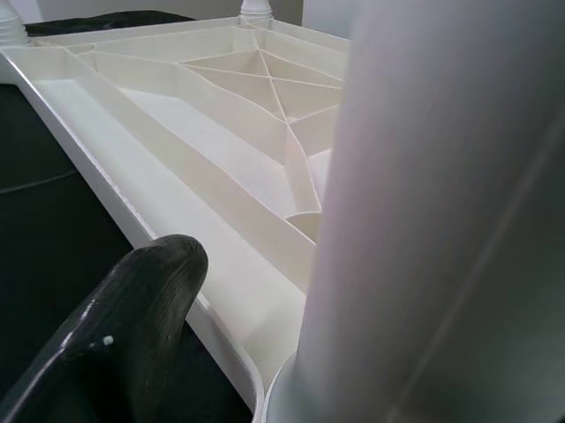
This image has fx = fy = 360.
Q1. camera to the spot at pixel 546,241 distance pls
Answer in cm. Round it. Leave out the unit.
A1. 6

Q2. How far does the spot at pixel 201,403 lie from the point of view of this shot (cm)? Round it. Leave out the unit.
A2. 10

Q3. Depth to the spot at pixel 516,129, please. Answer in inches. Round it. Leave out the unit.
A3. 3

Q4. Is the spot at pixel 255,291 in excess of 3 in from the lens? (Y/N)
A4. Y

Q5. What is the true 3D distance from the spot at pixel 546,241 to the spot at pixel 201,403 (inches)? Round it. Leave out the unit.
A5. 4

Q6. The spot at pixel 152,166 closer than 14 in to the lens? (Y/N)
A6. Y

